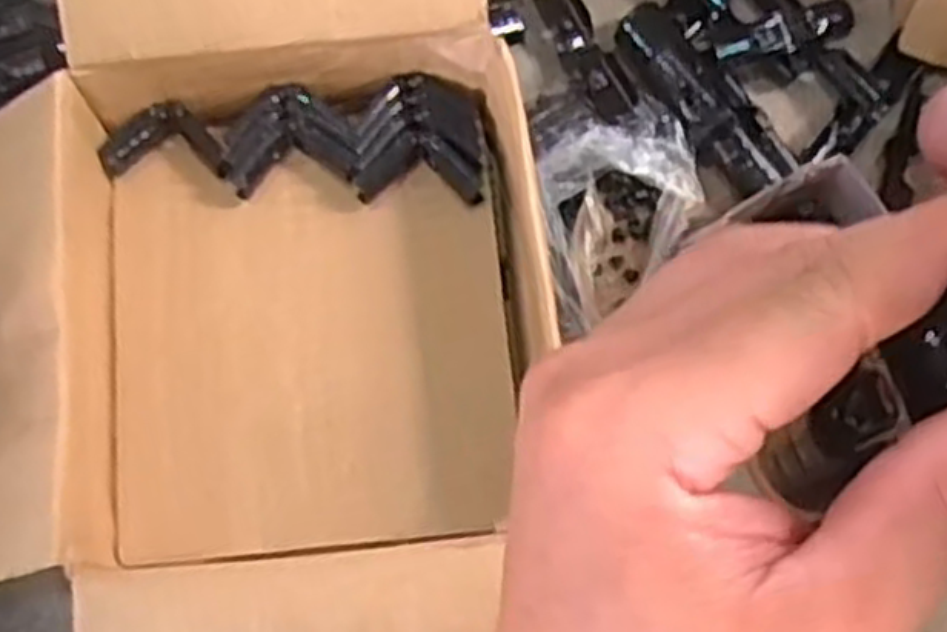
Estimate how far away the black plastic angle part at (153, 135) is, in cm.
73.4
